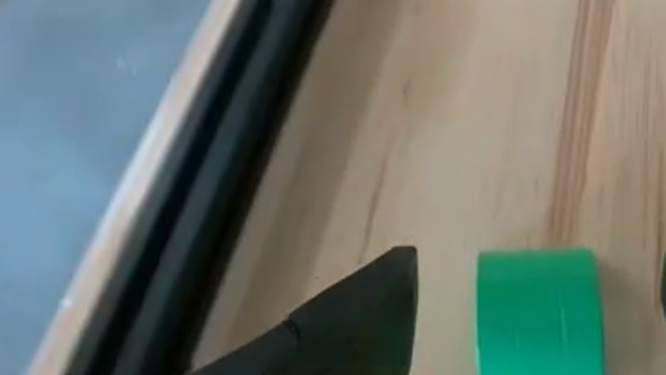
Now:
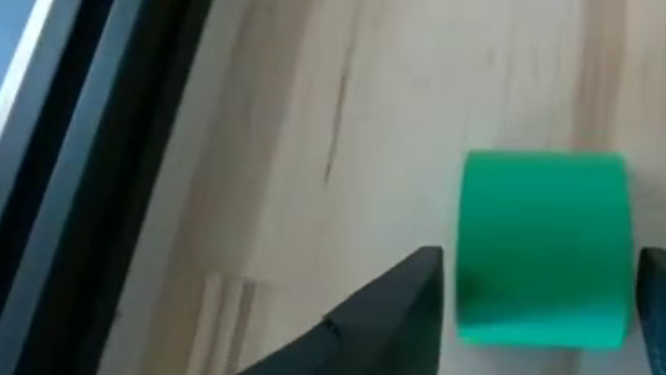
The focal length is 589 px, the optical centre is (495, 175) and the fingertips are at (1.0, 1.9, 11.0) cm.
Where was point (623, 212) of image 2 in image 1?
[595, 295]
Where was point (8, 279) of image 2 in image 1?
[126, 330]
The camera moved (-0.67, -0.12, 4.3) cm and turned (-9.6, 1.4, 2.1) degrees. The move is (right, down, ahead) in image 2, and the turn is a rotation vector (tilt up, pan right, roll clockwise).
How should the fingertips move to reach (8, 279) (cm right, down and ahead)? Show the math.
Match in image 1: (126, 330)
Lens distortion: small
With the camera's turn undone = (126, 330) rotated by (9.6, -1.4, -2.1) degrees = (122, 243)
Disparity in x = 122 - 8 = 114 px
Pixels from centre = 122 - 495 = -373 px
Depth = (focal length × move right - pixels from centre × move ahead) / disparity = (589 × (-0.67) - (-373) × 4.3) / 114 = (-394.63 - (-1603.9)) / 114 = 1209.27 / 114 = 10.6 cm
Right of the camera = (x - centre x) × depth / focal length = (8 - 495) × 10.6 / 589 = -8.8 cm
Down from the camera = (y - centre y) × depth / focal length = (279 - 175) × 10.6 / 589 = 1.9 cm
From the fingertips = (right, down, depth) - fingertips = (-8.8, 1.9, 10.6) - (1.0, 1.9, 11.0) = (-9.8, 0.0, -0.4) cm
Between the fingers? no
